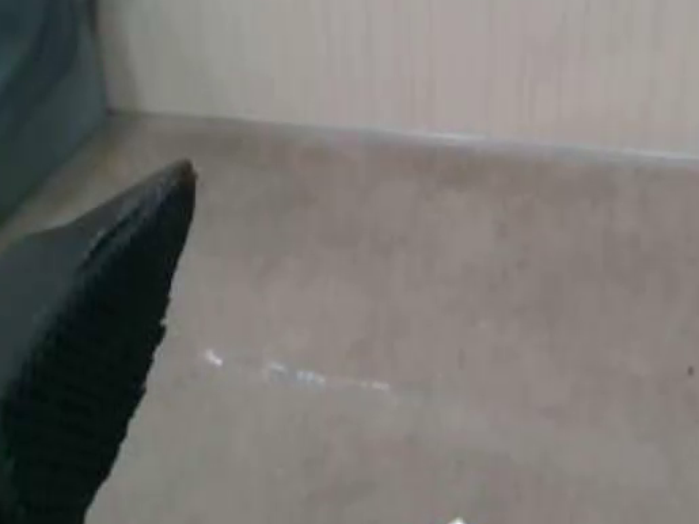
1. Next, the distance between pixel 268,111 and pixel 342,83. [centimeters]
I'd say 14.7 centimeters.
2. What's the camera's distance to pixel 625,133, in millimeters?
That's 962 millimeters.
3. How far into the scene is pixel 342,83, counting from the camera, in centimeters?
106.7 centimeters.
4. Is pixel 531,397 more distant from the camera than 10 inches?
yes
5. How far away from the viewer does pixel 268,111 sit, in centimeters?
The camera is 113.7 centimeters from pixel 268,111.
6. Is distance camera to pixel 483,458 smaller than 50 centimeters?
no
